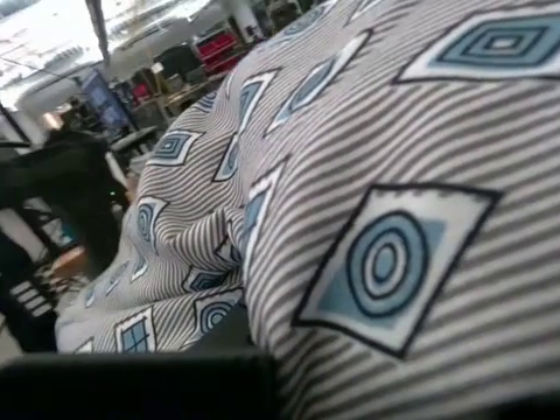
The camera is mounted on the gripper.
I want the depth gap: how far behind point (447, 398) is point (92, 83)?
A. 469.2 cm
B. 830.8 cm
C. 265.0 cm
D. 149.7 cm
C
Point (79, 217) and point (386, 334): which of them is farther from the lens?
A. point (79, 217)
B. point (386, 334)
A
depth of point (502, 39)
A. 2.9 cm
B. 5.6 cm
B
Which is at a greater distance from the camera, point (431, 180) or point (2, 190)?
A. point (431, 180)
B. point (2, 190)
B
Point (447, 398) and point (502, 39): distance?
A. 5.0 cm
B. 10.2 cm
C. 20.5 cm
A
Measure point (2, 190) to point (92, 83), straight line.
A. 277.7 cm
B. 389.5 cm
A
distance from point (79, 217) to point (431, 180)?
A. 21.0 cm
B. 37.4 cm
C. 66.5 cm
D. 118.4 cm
B
